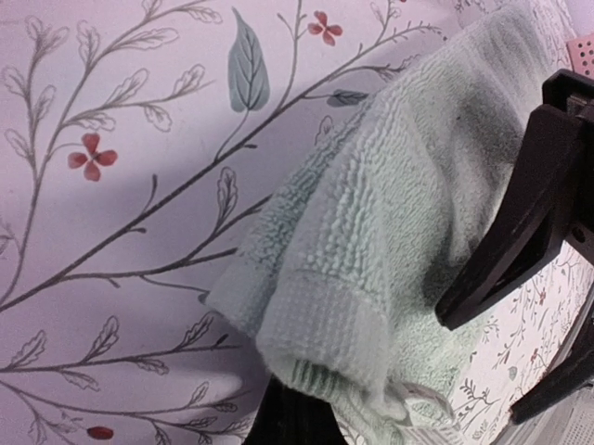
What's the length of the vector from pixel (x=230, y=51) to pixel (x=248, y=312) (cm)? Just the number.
7.3
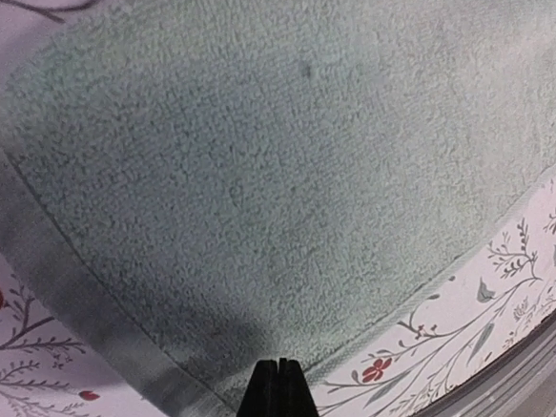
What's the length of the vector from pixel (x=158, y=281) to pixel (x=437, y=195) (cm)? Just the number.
10.1
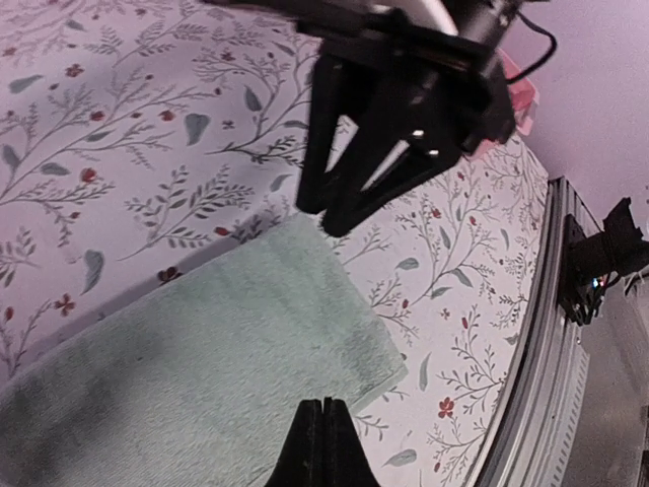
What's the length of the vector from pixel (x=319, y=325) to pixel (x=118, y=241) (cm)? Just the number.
13.7
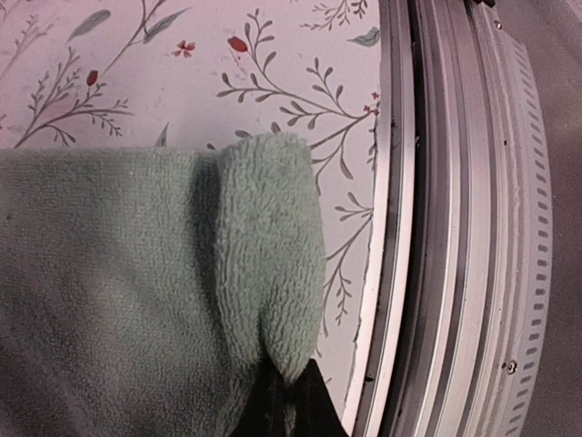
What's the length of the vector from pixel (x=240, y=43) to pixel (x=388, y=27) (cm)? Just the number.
9.9
